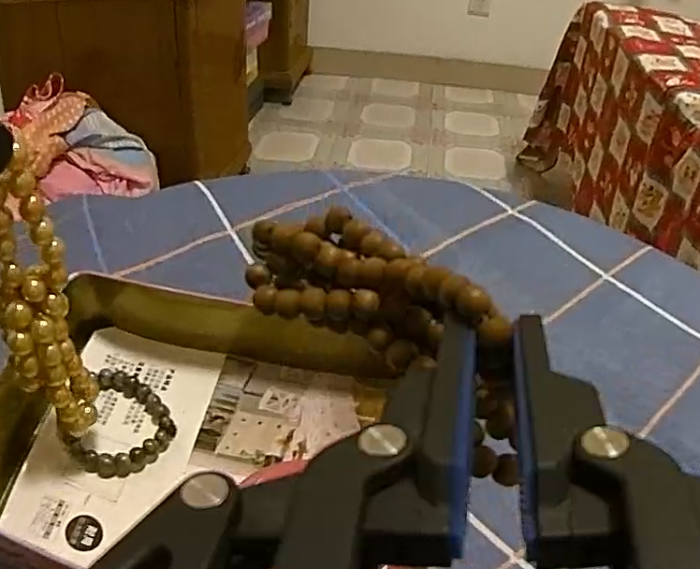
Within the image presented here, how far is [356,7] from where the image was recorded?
2.088 m

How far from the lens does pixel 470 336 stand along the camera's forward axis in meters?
0.115

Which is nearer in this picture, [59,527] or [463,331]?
[463,331]

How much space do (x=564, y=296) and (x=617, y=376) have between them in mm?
69

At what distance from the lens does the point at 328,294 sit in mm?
144

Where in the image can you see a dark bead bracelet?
[124,422]

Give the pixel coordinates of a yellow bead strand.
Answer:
(34, 296)

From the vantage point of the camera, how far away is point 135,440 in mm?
266

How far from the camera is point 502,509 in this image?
24.1 centimetres

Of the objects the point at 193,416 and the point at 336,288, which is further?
the point at 193,416

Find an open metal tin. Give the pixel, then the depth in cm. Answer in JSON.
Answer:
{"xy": [165, 306], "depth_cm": 29.1}

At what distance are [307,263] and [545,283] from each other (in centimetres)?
24.2

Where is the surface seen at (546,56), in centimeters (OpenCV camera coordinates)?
(78.2, -92.0, 209.1)

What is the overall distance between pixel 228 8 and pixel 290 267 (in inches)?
49.20

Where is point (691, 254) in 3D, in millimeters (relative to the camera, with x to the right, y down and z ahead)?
(419, -27, 622)

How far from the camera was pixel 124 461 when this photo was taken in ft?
0.820

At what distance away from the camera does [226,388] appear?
0.293 m

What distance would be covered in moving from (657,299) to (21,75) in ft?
4.617

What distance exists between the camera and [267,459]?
0.263 metres

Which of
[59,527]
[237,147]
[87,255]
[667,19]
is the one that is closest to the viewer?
[59,527]
